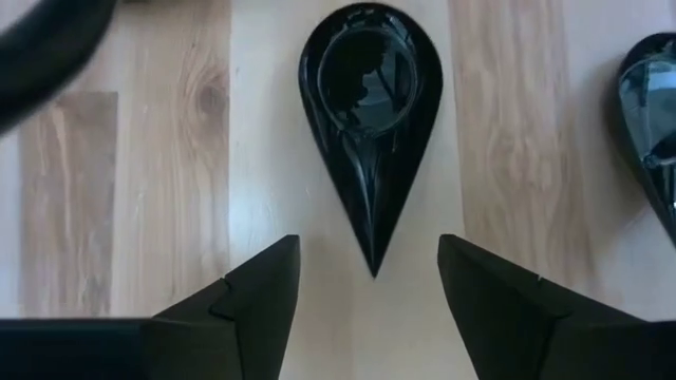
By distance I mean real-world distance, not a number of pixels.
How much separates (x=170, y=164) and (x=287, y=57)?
0.061m

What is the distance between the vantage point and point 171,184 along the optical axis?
12.8 cm

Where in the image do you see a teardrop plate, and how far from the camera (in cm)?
(369, 116), 12.1 cm

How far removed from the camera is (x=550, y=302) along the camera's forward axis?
0.064 metres

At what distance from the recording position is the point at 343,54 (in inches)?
4.85

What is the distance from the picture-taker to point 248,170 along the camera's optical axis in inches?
5.06

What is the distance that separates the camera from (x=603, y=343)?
4.8cm

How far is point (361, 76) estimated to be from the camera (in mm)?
123

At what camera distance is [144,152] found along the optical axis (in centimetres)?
12.9

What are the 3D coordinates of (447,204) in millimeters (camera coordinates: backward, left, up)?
(-127, -40, -4)

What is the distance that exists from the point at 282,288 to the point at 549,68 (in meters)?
0.131

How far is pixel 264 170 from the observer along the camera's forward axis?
129 millimetres

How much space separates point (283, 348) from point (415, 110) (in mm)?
88

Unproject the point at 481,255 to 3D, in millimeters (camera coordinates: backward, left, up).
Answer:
(-88, -36, -16)
